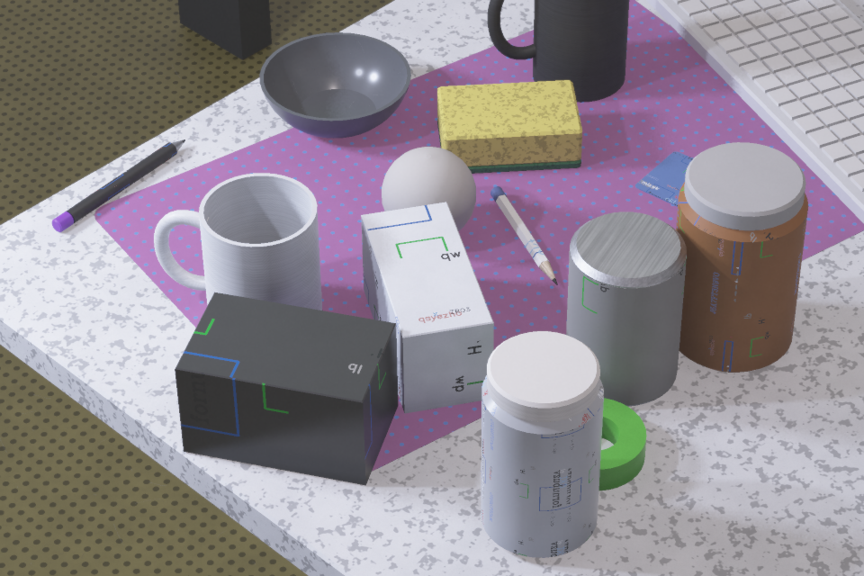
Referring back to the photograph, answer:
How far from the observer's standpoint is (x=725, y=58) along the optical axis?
1816 millimetres

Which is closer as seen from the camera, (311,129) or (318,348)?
(318,348)

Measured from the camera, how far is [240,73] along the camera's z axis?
338.8 cm

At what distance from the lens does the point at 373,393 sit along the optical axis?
1464 millimetres

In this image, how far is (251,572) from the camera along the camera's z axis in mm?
2654

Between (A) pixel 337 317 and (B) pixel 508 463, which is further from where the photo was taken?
(A) pixel 337 317

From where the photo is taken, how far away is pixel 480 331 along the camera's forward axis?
1.51 meters

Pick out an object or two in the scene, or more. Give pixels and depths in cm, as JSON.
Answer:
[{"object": "pen", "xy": [116, 185], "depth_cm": 170.9}, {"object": "sponge", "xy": [511, 126], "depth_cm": 171.7}]

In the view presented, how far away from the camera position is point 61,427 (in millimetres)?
2835

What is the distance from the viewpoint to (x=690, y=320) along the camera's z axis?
154.7 cm

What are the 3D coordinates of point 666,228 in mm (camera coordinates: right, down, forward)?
(149, -38, 1507)

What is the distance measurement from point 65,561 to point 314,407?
50.57 inches

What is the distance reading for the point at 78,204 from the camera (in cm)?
169.0

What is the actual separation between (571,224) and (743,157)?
0.20 metres

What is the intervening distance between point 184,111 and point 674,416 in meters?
1.88

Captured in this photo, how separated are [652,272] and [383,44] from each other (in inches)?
15.83

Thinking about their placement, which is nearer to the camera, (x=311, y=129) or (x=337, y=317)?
(x=337, y=317)

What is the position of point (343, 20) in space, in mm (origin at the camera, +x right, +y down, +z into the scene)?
(-131, -395, 3488)
